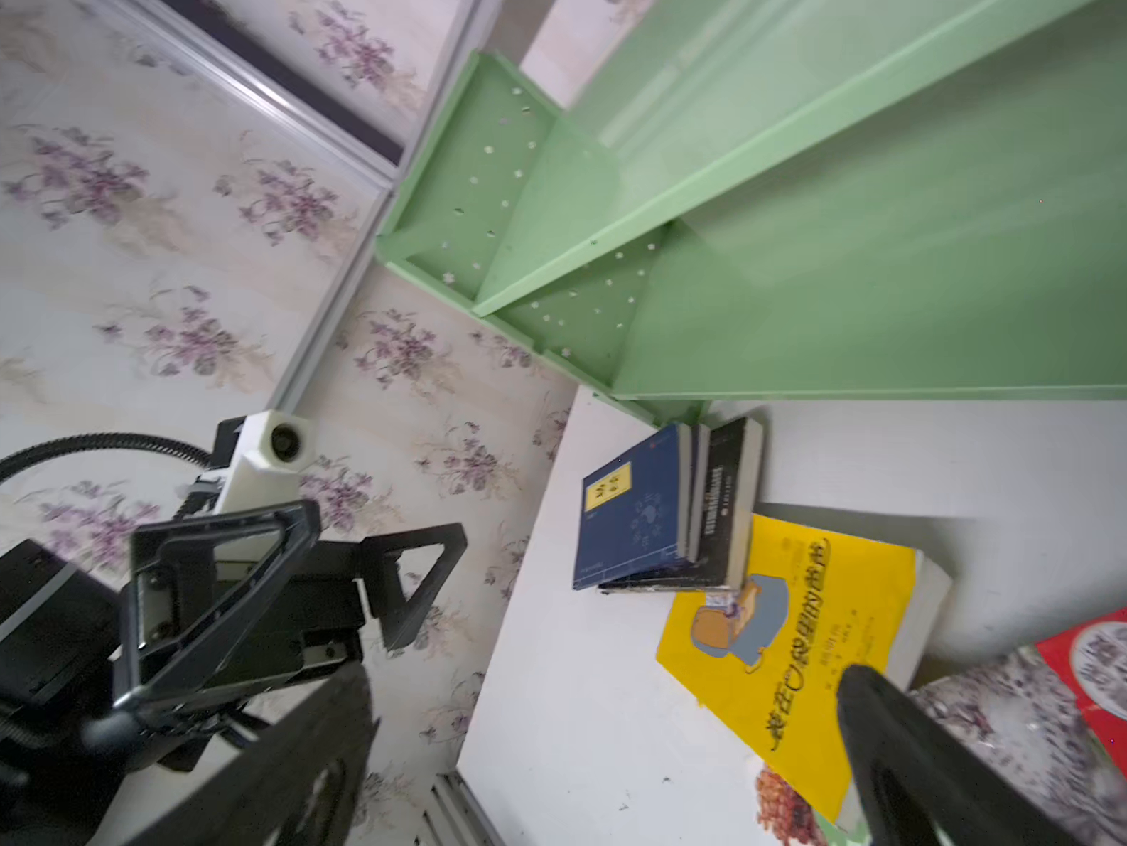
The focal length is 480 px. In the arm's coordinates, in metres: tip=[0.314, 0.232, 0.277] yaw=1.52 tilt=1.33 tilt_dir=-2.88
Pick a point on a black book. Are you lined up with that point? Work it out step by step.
Black book: pixel (730, 495)
Where the gripper would land if lowered straight down: (1031, 788)
Gap right in the image ≈ -0.129 m
Gap up in the image ≈ 0.206 m
Image right, in the arm's axes = (cos(yaw), sin(yaw)) = (cos(1.52), sin(1.52)) = (0.051, 0.999)
Image up, in the arm's axes = (-sin(yaw), cos(yaw)) = (-0.999, 0.051)
Move = gap right * image right + gap up * image up = -0.129 * (0.051, 0.999) + 0.206 * (-0.999, 0.051) = (-0.212, -0.118) m
Target = tip + move = (0.314, 0.232) + (-0.212, -0.118) = (0.102, 0.114) m
Length of the move = sqrt((-0.212)^2 + (-0.118)^2) = 0.243 m
Lined up (within 0.02 m)? 0.243 >= 0.02, so no
